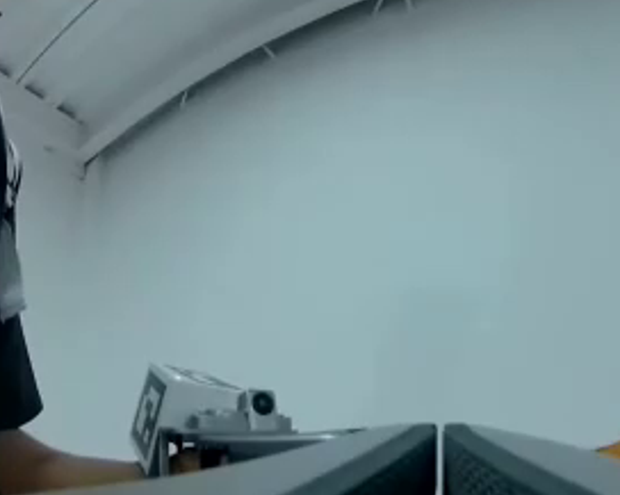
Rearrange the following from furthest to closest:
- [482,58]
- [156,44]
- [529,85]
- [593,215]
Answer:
[156,44]
[482,58]
[529,85]
[593,215]

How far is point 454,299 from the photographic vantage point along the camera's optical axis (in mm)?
993

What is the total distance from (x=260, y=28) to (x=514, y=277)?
62.64 inches

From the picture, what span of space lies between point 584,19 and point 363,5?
1.097 m

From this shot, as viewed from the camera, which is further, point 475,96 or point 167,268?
point 167,268

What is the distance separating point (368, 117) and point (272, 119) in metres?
0.488

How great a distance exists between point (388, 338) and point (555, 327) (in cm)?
52.9

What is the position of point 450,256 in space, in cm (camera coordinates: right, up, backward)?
(44.3, -2.9, -103.7)

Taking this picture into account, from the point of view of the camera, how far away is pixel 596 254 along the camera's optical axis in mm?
793

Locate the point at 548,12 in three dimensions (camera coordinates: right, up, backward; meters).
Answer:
(0.953, 1.083, -1.092)

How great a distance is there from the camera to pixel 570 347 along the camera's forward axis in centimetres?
77.1

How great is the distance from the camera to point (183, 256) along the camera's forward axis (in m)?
1.649

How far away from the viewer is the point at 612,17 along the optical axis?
0.936 metres

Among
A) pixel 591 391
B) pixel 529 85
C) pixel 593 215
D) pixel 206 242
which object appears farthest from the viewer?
pixel 206 242

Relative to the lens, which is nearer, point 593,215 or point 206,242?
point 593,215

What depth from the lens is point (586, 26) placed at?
0.986 m

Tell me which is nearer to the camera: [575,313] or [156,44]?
[575,313]

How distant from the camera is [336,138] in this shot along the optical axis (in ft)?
4.602

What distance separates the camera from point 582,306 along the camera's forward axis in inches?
30.75

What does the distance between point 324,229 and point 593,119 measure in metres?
1.082

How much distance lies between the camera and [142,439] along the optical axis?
220 millimetres

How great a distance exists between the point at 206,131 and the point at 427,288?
4.651 ft

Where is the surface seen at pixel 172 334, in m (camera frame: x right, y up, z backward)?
(-0.623, -0.372, -1.565)
